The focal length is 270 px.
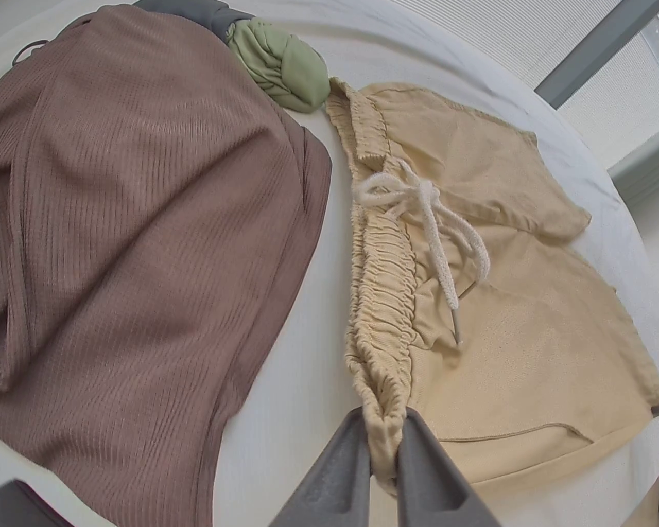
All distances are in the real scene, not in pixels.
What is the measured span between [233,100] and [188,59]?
54 millimetres

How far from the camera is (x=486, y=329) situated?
0.18 metres

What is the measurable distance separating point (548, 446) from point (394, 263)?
203 mm

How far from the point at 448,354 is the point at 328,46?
0.42 m

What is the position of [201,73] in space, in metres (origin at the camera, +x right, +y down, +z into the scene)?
(-0.101, -0.140, 0.170)

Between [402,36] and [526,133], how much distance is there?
334mm

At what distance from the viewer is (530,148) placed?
0.38 m

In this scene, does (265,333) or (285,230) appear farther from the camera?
(285,230)

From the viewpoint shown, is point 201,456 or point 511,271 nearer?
point 201,456

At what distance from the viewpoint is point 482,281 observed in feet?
0.65

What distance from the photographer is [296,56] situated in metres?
0.22

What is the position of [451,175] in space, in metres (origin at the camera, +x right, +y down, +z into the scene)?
(0.119, -0.089, 0.239)

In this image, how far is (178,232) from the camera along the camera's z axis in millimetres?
132

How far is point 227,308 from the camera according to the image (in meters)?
0.14

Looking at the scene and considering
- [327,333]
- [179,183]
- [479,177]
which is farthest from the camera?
[479,177]

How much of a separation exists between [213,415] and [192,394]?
0.01 meters

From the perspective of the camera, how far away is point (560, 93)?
2.773 ft

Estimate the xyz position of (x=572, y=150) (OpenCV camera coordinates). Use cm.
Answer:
(79.7, -39.9, 62.3)

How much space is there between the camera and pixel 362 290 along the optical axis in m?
0.12

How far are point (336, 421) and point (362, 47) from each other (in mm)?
489

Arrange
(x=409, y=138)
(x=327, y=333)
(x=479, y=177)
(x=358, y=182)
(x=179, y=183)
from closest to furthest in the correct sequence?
(x=179, y=183) → (x=327, y=333) → (x=358, y=182) → (x=409, y=138) → (x=479, y=177)

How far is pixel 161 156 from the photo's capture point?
0.13m
